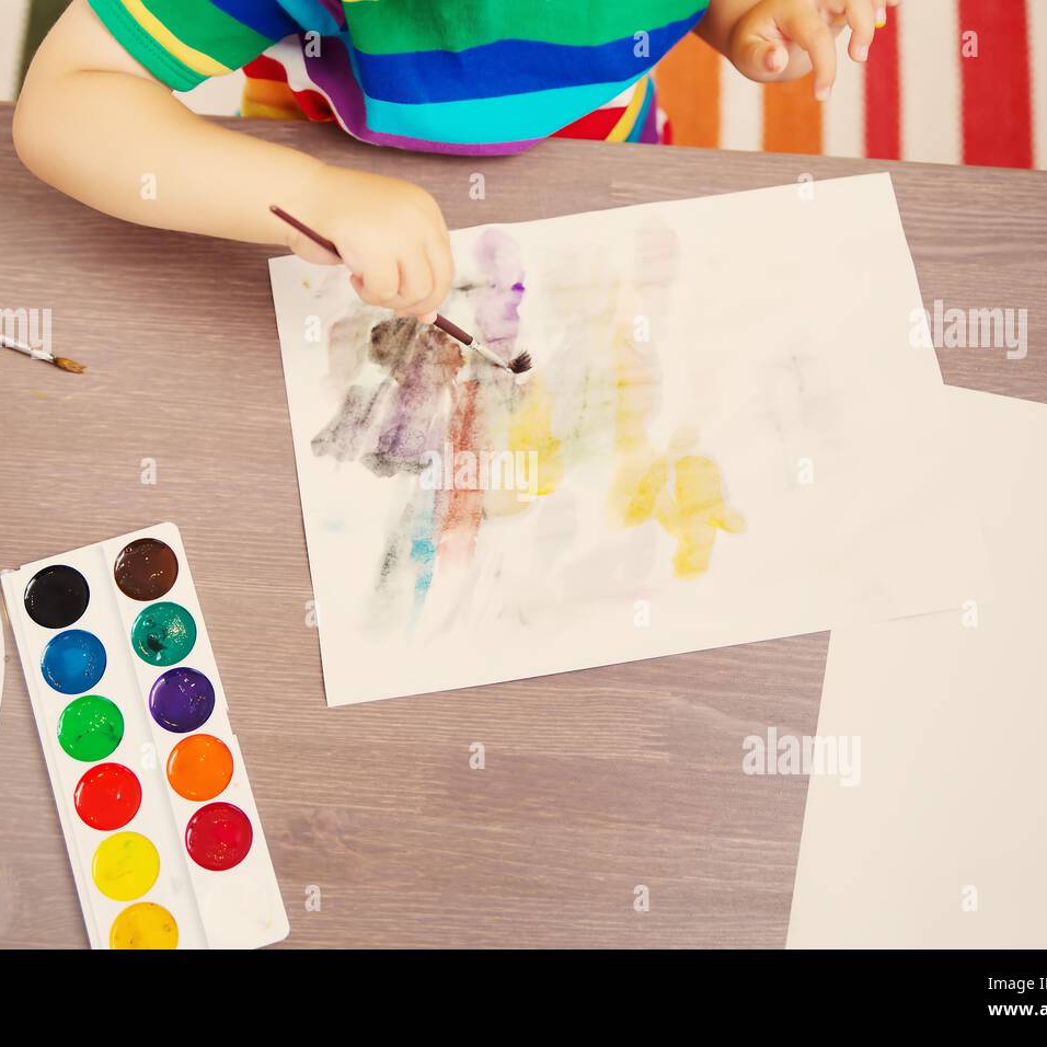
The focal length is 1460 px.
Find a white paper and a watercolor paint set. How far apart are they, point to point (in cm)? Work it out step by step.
White paper: at (624, 444), depth ≈ 67.7 cm
Watercolor paint set: at (59, 762), depth ≈ 63.2 cm
Gap in the image plane ≈ 28.6 cm
Depth gap = 67.7 − 63.2 = 4.5 cm
Straight-line distance = √(gap in the image plane² + depth gap²) = √(28.6² + 4.5²) = 29.0 cm
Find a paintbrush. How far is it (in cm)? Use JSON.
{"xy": [439, 321], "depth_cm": 67.2}
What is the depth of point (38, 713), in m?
0.634
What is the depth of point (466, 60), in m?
0.689
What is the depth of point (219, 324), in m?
0.686
